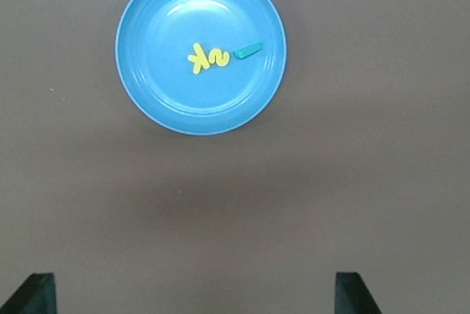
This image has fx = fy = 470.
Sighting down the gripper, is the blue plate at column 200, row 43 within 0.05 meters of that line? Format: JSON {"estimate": false}
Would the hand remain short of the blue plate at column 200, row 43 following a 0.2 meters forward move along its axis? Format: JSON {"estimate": true}
